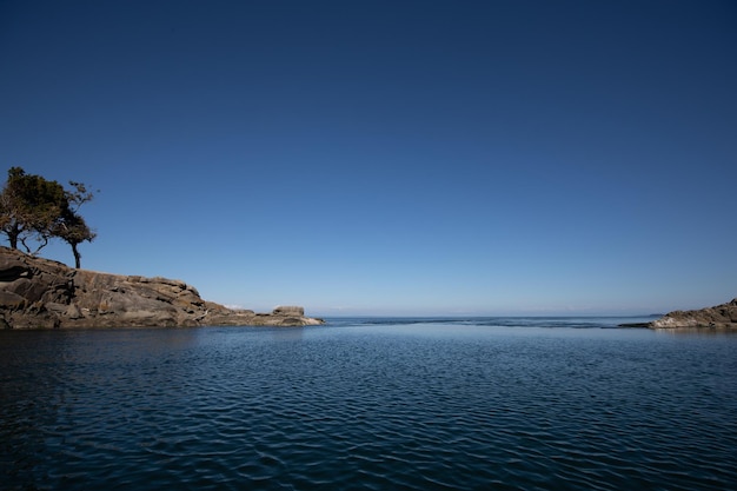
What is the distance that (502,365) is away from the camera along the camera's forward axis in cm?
4175

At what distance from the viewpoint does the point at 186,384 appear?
29.5 metres

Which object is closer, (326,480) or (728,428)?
(326,480)

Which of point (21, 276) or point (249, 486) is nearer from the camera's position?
point (249, 486)

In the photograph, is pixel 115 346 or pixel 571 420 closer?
pixel 571 420

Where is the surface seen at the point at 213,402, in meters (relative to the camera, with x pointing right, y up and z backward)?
(-10.86, -10.99, -24.53)

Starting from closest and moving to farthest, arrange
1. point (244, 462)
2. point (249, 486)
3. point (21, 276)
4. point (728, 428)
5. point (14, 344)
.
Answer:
point (249, 486) < point (244, 462) < point (728, 428) < point (14, 344) < point (21, 276)

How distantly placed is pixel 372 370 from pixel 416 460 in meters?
23.6

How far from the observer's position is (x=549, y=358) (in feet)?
157

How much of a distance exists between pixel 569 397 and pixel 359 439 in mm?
18056

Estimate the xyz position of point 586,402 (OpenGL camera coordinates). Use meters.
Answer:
(15.87, -11.38, -25.41)

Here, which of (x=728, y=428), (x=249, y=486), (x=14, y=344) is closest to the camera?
(x=249, y=486)

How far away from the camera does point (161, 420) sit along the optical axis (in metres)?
20.2

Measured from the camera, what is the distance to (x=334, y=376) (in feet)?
115

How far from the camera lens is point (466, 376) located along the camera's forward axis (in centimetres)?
3494

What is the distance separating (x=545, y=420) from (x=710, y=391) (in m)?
18.6

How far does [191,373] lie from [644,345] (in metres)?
73.6

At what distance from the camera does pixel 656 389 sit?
29250 millimetres

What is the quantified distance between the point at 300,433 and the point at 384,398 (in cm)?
914

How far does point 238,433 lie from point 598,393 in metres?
27.0

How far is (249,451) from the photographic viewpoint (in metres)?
16.2

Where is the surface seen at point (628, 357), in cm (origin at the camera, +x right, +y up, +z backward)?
(3594, -1548, -4841)

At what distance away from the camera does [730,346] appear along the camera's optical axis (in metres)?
57.4
